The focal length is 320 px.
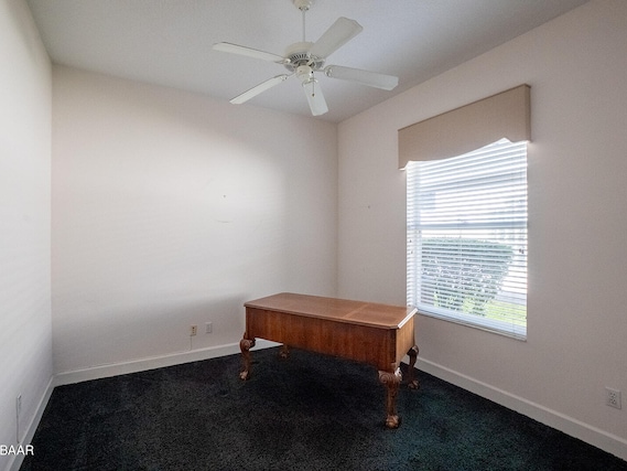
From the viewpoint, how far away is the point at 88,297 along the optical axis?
2.68m

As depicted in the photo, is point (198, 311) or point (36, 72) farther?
point (198, 311)

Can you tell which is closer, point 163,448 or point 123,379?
point 163,448

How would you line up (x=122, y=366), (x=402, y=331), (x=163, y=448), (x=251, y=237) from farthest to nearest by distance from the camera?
(x=251, y=237) > (x=122, y=366) > (x=402, y=331) > (x=163, y=448)

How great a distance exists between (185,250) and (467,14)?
292 centimetres

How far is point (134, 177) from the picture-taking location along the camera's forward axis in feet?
9.44

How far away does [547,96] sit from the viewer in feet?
7.35

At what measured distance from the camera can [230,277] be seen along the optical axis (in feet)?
11.2

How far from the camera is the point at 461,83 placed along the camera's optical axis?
8.96 ft

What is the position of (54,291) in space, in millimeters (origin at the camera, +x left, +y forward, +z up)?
(2130, 2550, -462)

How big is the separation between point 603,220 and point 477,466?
1.60 metres

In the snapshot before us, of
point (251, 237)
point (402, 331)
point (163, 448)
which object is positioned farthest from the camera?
point (251, 237)

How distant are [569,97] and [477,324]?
5.58 ft

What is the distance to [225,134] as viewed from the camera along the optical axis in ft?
11.0

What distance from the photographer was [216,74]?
280cm

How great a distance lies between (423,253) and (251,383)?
1957 mm

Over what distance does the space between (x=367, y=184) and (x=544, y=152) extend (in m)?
1.73

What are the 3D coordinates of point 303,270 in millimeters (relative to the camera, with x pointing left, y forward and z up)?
(126, 3905, -428)

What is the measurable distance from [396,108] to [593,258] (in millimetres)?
2108

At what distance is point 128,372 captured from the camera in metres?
2.83

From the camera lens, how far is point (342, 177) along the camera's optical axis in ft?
13.4

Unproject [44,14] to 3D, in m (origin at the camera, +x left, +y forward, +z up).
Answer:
(1.73, 2.00, 1.42)

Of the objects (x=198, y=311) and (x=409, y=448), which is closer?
(x=409, y=448)
